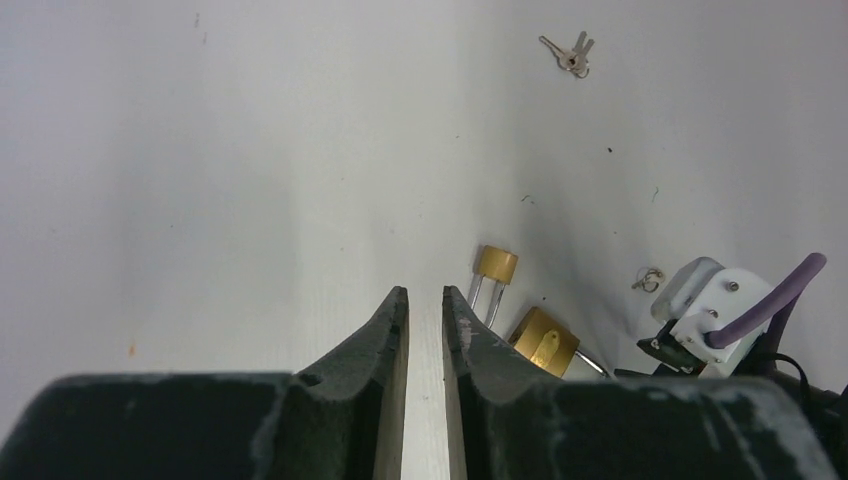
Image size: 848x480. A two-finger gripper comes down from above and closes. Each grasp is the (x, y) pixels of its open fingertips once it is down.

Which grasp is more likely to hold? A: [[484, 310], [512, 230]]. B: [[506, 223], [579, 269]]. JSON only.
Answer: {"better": "A", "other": "misses"}

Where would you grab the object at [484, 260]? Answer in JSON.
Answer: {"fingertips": [[488, 234], [498, 297]]}

